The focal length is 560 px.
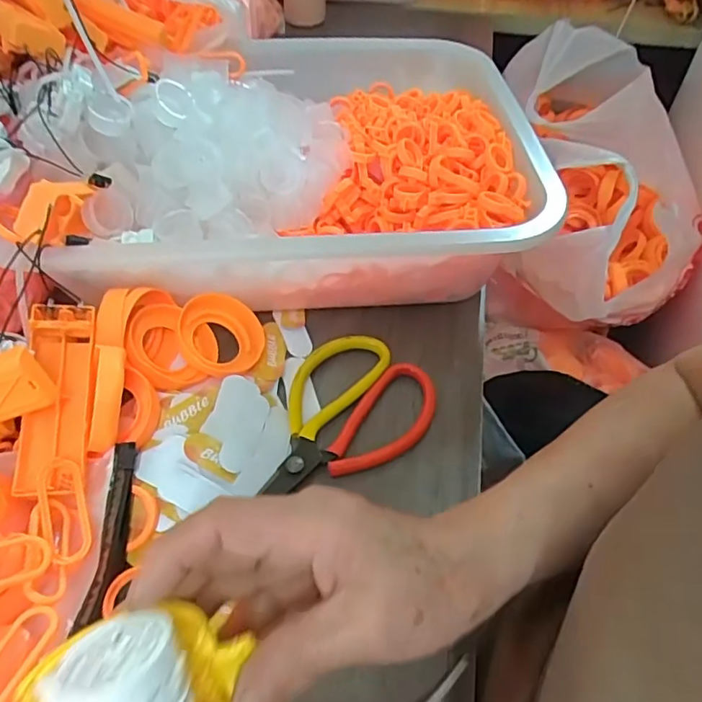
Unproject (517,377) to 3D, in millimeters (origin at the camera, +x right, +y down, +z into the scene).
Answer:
(188, 30, 629)

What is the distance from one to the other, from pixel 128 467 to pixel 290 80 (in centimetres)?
38.1

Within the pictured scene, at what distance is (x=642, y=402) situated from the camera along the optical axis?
291 mm

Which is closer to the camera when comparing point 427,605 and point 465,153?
point 427,605

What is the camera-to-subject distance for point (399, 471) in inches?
13.08

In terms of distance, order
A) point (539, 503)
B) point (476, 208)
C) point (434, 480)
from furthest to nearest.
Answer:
1. point (476, 208)
2. point (434, 480)
3. point (539, 503)

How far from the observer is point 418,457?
33.7cm

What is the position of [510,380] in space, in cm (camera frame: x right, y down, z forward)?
(18.1, 3.3, 62.9)

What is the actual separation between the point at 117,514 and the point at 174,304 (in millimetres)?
147

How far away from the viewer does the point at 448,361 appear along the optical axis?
388 mm

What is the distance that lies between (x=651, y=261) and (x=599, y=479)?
1.582ft

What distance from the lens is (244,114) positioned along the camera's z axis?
391 mm

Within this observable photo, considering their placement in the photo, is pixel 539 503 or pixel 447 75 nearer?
pixel 539 503

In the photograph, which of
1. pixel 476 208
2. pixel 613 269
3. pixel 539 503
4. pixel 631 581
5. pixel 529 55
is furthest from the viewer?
pixel 529 55

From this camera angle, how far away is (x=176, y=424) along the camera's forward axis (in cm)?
33.4

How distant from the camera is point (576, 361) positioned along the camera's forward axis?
657 millimetres

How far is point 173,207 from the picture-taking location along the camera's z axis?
0.381m

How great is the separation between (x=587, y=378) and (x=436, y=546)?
20.10 inches

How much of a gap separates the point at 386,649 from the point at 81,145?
1.223ft

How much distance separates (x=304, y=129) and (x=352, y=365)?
195 millimetres

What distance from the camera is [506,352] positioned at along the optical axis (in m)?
0.669

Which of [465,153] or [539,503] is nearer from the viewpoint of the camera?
[539,503]

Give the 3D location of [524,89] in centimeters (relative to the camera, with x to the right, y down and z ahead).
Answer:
(23.7, -35.7, 76.0)
